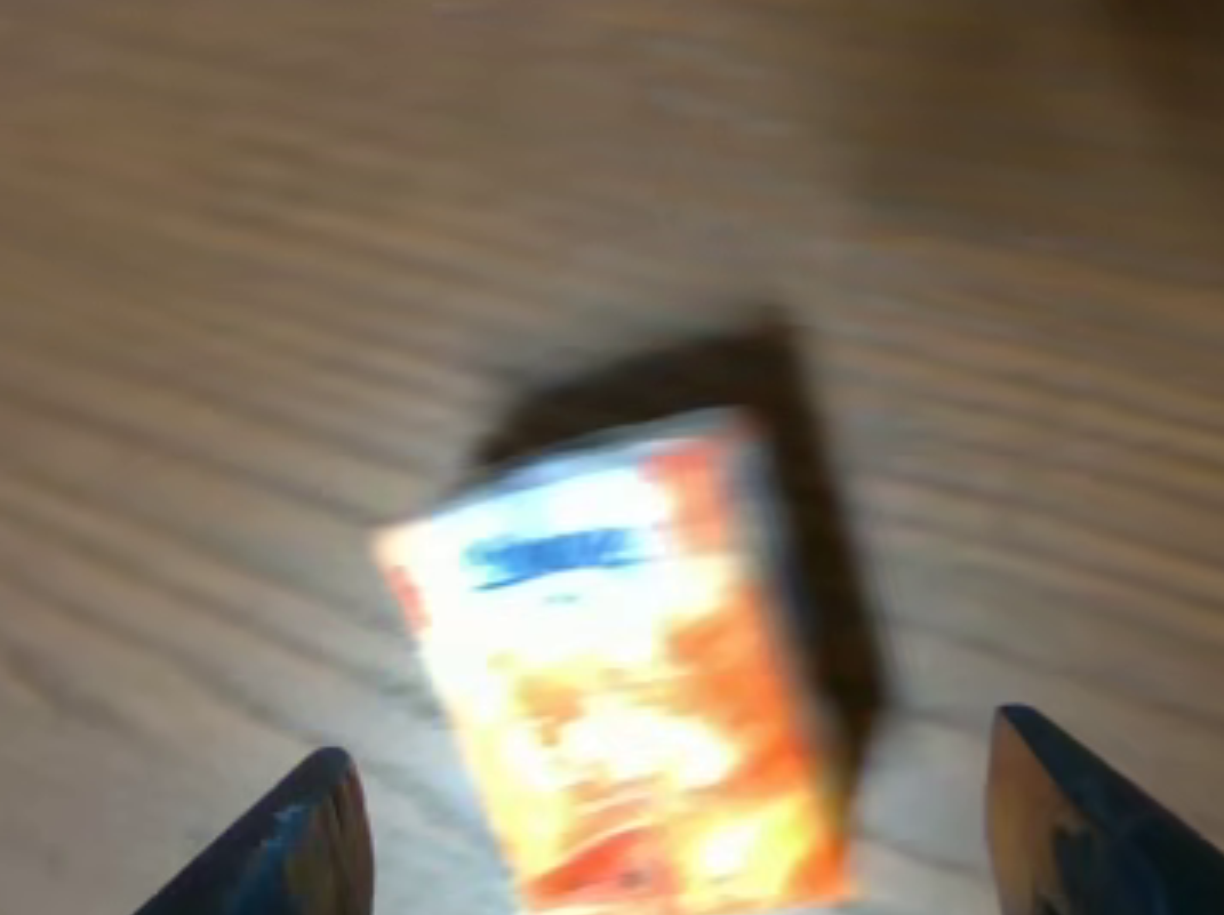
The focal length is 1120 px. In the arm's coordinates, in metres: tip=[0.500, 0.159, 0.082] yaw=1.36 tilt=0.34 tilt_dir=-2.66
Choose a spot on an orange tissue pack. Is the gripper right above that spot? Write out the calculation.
Orange tissue pack: pixel (588, 580)
Going straight down, the gripper lands at: (738, 594)
Offset right in the picture ≈ -0.021 m
Offset up in the picture ≈ 0.001 m
Picture right, in the arm's axes = (cos(yaw), sin(yaw)) = (cos(1.36), sin(1.36)) = (0.209, 0.978)
Picture up, in the arm's axes = (-sin(yaw), cos(yaw)) = (-0.978, 0.209)
Move = offset right * picture right + offset up * picture up = -0.021 * (0.209, 0.978) + 0.001 * (-0.978, 0.209) = (-0.005, -0.020) m
Target = tip + move = (0.500, 0.159) + (-0.005, -0.020) = (0.495, 0.139) m
Length of the move = sqrt((-0.005)^2 + (-0.020)^2) = 0.021 m
Lined up (within 0.02 m)? 0.021 >= 0.02, so no
